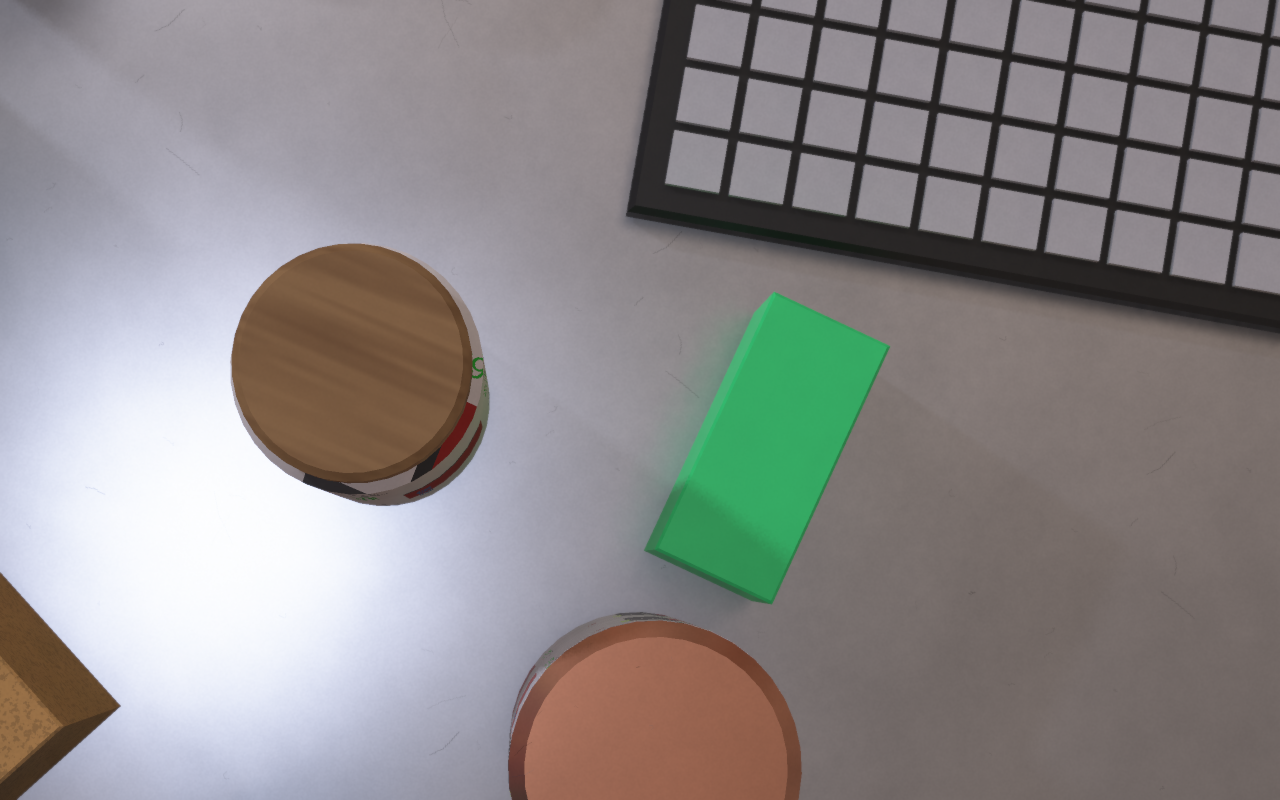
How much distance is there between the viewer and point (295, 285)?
56.9cm

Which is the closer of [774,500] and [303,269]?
[303,269]

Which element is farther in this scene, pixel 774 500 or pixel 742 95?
pixel 742 95

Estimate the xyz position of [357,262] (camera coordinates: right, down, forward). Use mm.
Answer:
(-67, -32, 570)

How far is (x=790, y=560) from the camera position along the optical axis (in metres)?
0.660

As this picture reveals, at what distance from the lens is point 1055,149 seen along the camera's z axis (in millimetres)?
717

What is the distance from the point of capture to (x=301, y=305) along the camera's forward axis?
0.569 meters

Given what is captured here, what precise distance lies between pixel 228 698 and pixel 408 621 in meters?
0.057

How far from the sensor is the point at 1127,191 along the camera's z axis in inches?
28.12

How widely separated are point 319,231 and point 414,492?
0.354 ft

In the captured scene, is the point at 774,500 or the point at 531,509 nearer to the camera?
the point at 774,500

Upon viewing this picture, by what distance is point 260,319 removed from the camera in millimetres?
568

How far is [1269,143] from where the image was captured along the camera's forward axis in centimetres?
71.7

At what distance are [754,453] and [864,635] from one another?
8.7 centimetres

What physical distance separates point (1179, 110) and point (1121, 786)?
0.662 feet

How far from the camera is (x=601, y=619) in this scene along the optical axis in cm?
68.7

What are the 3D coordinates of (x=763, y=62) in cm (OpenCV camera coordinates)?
(3.6, -9.9, 71.1)
